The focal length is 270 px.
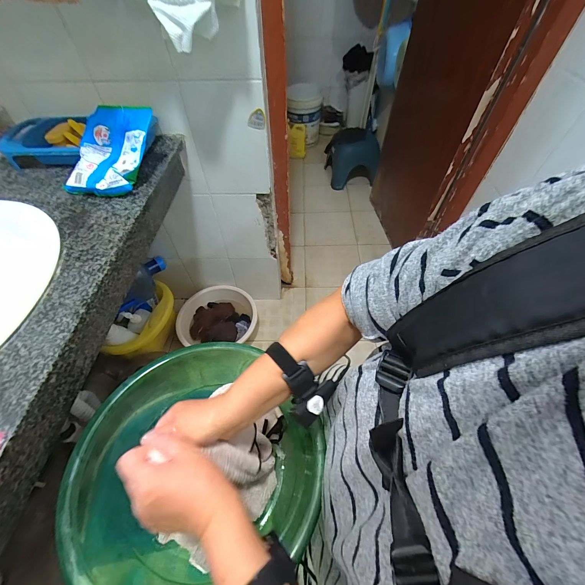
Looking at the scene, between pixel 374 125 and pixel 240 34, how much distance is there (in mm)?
1783

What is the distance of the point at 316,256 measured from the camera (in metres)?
1.533

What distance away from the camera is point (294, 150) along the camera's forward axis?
2048 millimetres

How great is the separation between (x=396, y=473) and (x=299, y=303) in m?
1.137

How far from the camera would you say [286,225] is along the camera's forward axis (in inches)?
43.70

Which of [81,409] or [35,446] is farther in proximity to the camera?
[81,409]

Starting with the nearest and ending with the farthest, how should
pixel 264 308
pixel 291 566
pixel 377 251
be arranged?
1. pixel 291 566
2. pixel 264 308
3. pixel 377 251

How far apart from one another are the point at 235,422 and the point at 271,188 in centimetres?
72.7

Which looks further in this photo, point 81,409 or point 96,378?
point 96,378

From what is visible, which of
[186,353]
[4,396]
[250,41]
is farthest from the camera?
[250,41]

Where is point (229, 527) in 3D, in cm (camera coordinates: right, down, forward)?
(-5.8, 21.8, 25.3)

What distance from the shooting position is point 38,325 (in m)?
0.386

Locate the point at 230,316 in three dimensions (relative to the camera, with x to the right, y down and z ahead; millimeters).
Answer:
(-287, 109, 1254)

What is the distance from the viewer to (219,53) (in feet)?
1.883

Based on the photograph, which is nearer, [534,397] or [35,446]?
[534,397]

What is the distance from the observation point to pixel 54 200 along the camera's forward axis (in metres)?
0.567

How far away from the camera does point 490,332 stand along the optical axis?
6.81 inches

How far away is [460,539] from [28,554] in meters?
1.283

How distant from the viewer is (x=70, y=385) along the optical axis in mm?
414

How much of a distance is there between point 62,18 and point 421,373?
0.906 meters

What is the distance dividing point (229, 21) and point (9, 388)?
70.5 cm

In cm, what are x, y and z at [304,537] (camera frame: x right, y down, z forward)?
(1.6, 31.7, 35.2)

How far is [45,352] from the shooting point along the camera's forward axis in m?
0.360
